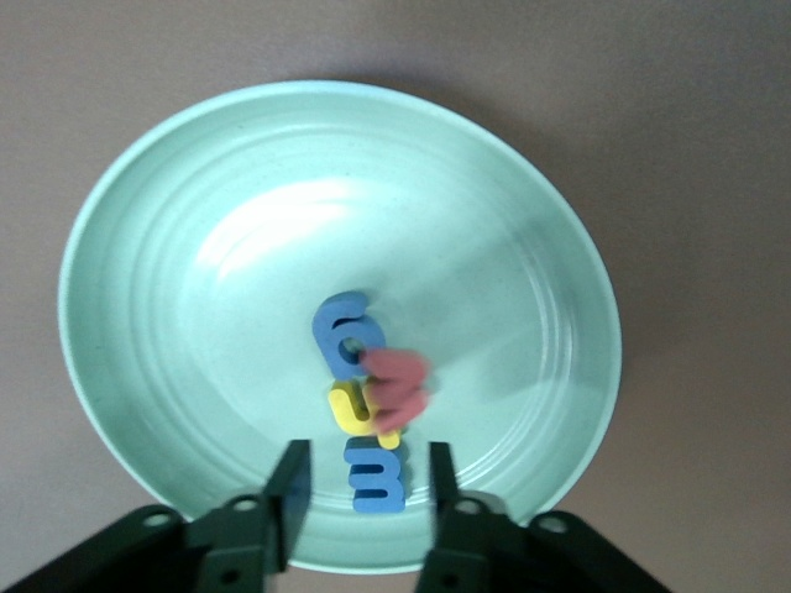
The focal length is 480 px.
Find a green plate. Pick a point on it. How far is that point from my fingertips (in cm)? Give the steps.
Where the fingertips would meet: at (369, 482), depth ≈ 16.4 cm
Green plate: at (281, 197), depth ≈ 16.9 cm
Ahead = object depth − fingertip depth = 16.9 − 16.4 = 0.5 cm
Right of the fingertips ≈ -3.1 cm
Down from the fingertips ≈ -9.9 cm
Total distance = √(ahead² + right² + down²) = √(0.5² + (-3.1)² + (-9.9)²) = 10.4 cm
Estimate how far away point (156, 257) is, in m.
0.179
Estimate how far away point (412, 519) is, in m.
0.217
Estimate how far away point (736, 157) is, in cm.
15.6
